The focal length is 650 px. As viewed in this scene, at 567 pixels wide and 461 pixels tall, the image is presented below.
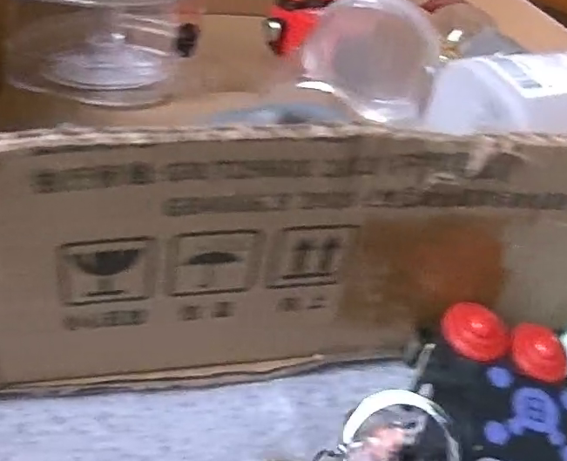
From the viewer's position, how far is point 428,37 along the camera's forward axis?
0.24 metres

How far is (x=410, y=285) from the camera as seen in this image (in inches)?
6.69

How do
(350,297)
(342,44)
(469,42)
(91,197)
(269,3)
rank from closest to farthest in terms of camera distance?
(91,197) → (350,297) → (342,44) → (469,42) → (269,3)

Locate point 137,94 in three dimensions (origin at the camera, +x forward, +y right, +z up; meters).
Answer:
(0.242, -0.054, 0.053)

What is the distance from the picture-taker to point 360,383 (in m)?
0.18

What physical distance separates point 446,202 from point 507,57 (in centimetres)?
7.7

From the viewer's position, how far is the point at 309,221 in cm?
14.5

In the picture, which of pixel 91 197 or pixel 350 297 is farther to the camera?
pixel 350 297

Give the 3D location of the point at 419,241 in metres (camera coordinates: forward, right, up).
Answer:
(0.160, 0.034, -0.002)

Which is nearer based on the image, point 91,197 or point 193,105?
point 91,197

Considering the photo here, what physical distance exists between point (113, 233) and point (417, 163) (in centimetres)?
6.8

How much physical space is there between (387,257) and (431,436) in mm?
44

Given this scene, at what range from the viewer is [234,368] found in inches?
6.72

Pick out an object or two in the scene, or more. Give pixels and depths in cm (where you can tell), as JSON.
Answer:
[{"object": "white bottle", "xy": [542, 94], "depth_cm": 18.7}, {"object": "clear dome", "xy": [371, 56]}, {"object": "clear spool", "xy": [103, 33]}, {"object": "black cube", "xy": [502, 434], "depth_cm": 14.9}]

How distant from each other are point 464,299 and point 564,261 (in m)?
0.04

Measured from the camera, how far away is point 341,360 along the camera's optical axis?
7.19 inches

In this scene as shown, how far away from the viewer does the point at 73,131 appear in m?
0.12

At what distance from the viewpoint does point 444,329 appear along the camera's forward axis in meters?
0.17
